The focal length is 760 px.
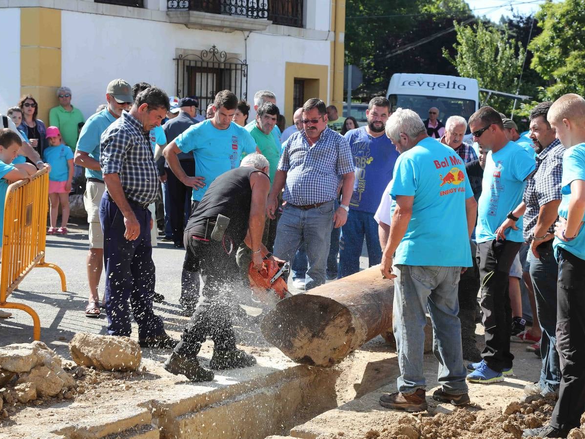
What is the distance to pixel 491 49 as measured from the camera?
3133cm

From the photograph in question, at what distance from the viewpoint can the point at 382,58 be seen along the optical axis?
39.5m

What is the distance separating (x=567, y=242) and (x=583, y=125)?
665 mm

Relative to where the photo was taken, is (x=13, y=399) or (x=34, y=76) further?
(x=34, y=76)

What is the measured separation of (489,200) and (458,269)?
1003 mm

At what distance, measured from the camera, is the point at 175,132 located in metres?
10.3

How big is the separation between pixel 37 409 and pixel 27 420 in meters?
0.18

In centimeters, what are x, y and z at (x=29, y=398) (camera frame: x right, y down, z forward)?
(-153, 104, 445)

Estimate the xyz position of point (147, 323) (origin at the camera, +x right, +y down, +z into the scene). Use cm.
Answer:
(-109, 78, 575)

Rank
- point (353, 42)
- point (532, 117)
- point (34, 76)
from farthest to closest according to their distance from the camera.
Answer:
1. point (353, 42)
2. point (34, 76)
3. point (532, 117)

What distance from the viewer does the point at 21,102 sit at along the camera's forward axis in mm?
11375

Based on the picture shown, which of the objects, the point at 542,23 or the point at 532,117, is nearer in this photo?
the point at 532,117

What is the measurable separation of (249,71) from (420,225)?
13513mm

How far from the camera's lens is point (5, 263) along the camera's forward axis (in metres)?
5.80

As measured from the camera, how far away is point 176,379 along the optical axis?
506cm

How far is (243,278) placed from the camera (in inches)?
226

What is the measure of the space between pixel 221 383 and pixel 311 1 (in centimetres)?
1545

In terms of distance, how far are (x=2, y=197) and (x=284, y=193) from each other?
2442mm

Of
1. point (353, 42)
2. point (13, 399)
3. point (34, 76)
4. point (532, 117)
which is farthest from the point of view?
point (353, 42)

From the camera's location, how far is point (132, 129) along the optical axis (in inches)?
217

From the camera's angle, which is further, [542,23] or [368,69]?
[368,69]

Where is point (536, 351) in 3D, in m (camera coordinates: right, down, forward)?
(1.98, 1.07, 6.21)

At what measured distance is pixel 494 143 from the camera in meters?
5.55
